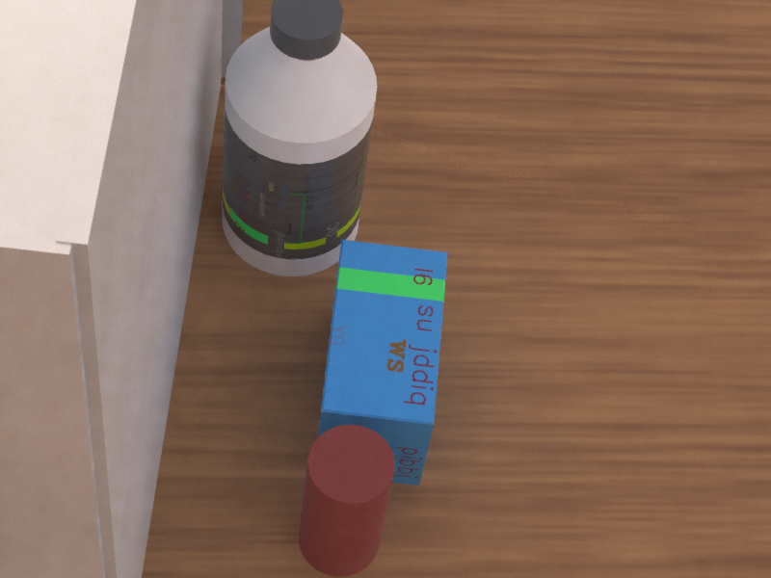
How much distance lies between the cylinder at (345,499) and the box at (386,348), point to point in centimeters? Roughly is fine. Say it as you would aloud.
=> Eight centimetres.
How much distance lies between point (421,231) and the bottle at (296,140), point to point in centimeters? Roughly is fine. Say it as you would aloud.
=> Thirteen centimetres.
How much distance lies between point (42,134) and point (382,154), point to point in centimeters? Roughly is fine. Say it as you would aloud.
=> Forty-two centimetres.
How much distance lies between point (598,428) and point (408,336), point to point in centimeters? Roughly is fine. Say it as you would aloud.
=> Eleven centimetres.
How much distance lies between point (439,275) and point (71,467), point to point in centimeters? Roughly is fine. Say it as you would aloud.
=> Twenty-six centimetres.
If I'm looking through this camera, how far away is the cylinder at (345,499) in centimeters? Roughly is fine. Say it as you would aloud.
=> Seventy-three centimetres.
